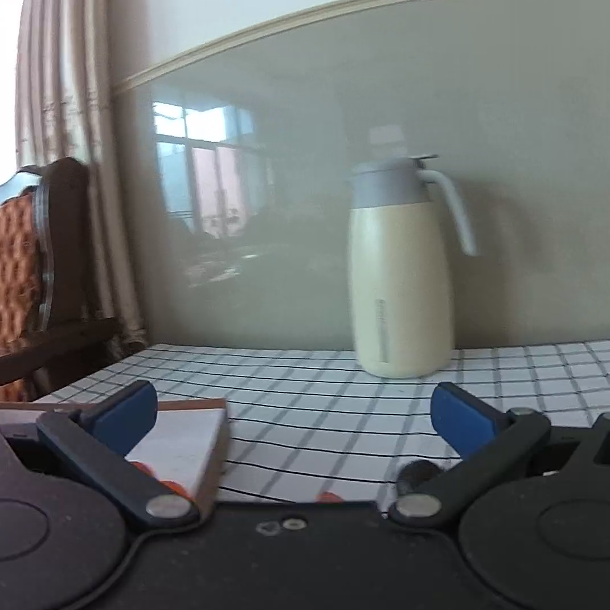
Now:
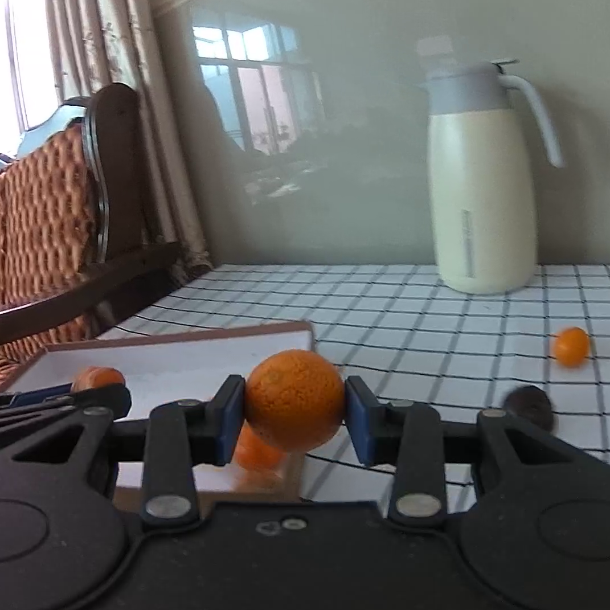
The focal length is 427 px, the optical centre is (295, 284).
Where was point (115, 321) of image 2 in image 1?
[51, 389]
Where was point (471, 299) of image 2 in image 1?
[386, 383]
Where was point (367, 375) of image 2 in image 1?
[276, 450]
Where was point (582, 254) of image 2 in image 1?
[505, 338]
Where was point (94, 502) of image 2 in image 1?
on the gripper
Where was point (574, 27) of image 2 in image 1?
[499, 119]
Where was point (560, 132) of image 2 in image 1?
[481, 222]
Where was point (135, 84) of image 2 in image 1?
[87, 160]
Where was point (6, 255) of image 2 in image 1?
out of view
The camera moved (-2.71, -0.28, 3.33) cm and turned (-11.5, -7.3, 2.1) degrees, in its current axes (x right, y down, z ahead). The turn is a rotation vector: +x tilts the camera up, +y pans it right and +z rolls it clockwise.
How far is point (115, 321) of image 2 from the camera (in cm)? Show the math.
Match in image 1: (51, 389)
Lens distortion: too large to triangulate
Depth by eye ≈ 71.4 cm
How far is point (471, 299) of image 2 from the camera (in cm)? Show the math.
Match in image 1: (386, 383)
Lens distortion: too large to triangulate
Depth by eye ≈ 47.6 cm
